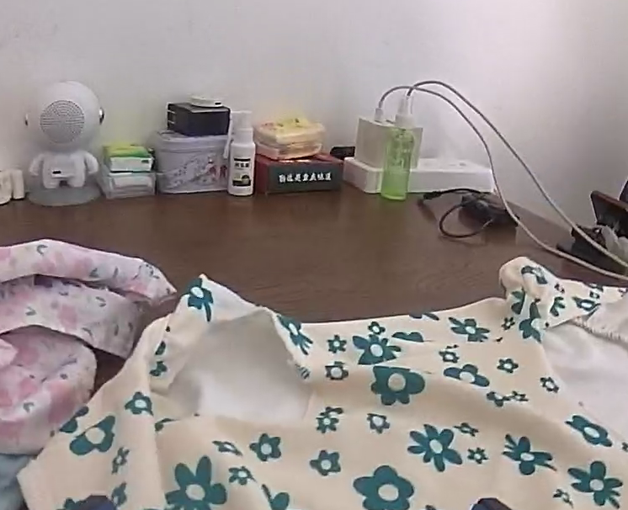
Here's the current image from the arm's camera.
Seen from the camera, pixel (120, 330) lies at a depth of 36.0 cm.
Between pixel (399, 191) and pixel (612, 367), the one more in the foreground is pixel (612, 367).
Pixel (348, 75) appears at a camera distance of 83.8 cm.
From the camera, pixel (455, 195) is more distant than pixel (401, 391) by 46.6 cm.
The segment joining pixel (348, 75) and pixel (612, 367) has a length of 55.4 cm.
